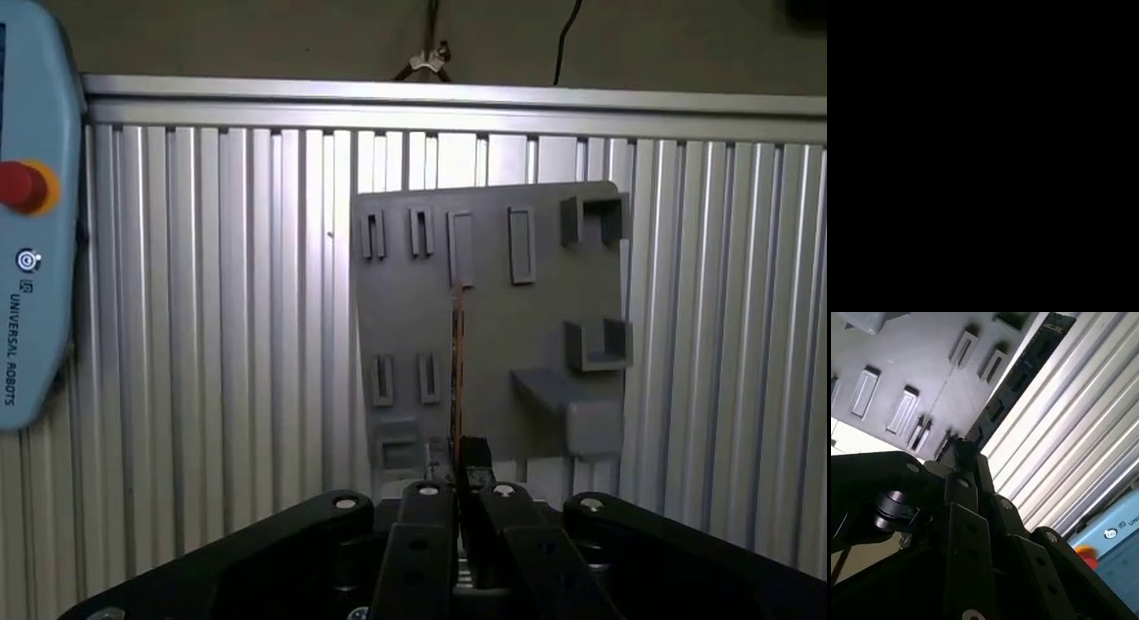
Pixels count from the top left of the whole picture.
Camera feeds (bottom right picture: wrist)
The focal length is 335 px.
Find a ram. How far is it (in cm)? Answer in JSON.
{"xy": [1023, 369], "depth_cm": 14.6}
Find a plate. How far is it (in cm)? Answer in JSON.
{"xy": [913, 334], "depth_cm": 34.6}
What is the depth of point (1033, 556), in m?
0.091
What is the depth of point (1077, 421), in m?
0.397
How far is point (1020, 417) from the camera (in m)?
0.394
